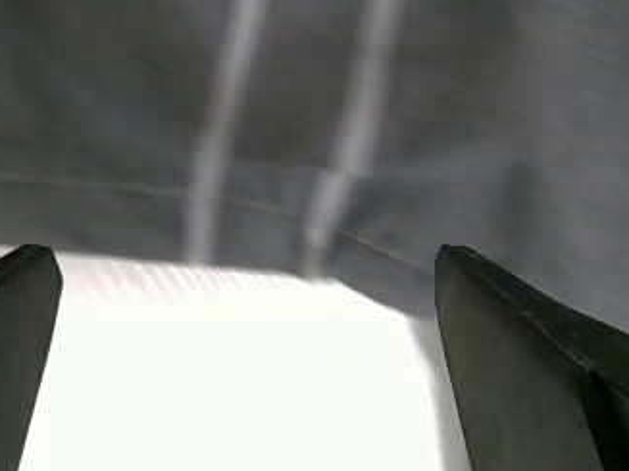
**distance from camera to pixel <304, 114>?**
Looking through the camera, pixel <304, 114> is about 0.191 m away.

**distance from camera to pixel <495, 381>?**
Looking through the camera, pixel <495, 381> is about 0.115 m away.

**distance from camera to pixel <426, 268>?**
Looking through the camera, pixel <426, 268> is about 0.192 m away.

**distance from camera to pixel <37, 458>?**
Looking through the camera, pixel <37, 458> is about 0.226 m away.

